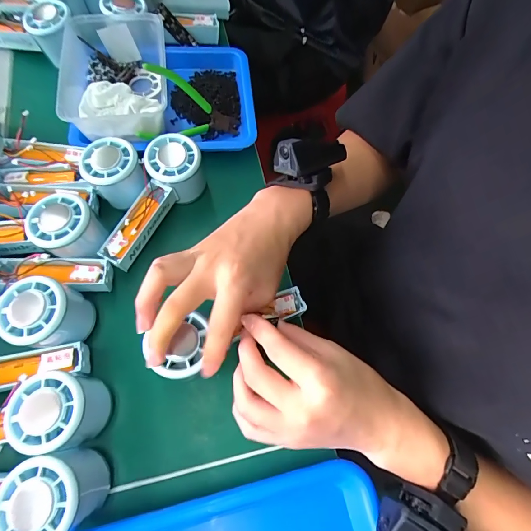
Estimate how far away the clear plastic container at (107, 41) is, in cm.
41.3
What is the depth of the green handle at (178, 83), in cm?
39.7
